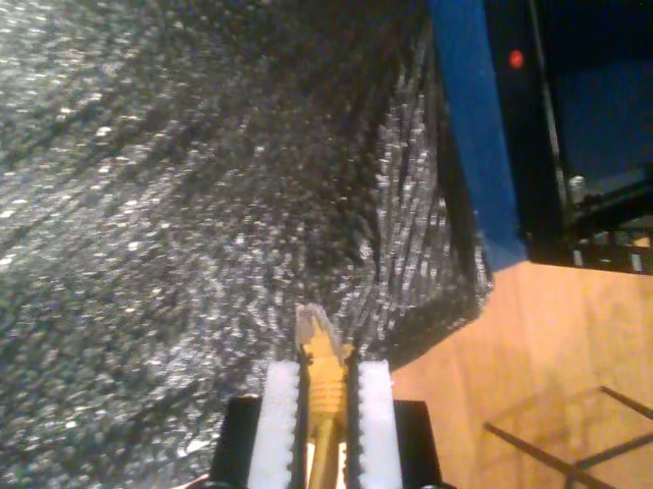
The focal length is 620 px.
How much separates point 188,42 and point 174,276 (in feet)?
0.375

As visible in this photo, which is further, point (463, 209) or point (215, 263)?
point (463, 209)

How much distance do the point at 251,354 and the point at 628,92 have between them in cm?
34.1

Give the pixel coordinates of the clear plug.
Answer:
[312, 328]

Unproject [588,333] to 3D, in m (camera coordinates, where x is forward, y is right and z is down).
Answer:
(1.420, 0.577, 0.207)

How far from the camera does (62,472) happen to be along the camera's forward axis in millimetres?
285

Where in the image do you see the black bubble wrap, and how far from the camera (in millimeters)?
[152,203], 297 millimeters

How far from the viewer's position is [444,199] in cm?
36.2

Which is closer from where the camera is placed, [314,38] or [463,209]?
[314,38]

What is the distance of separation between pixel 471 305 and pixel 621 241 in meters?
0.106

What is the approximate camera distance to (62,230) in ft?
0.922

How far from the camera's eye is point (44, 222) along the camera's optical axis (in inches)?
10.94

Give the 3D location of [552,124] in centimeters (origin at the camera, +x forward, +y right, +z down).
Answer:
(41.8, 14.6, -7.9)

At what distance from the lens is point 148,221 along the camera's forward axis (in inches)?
11.67

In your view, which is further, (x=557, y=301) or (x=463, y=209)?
(x=557, y=301)

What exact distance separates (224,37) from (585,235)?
0.268 m

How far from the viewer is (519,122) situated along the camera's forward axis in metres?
0.434

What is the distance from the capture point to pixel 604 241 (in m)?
0.404

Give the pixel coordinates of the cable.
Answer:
[324, 381]

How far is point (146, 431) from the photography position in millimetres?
299
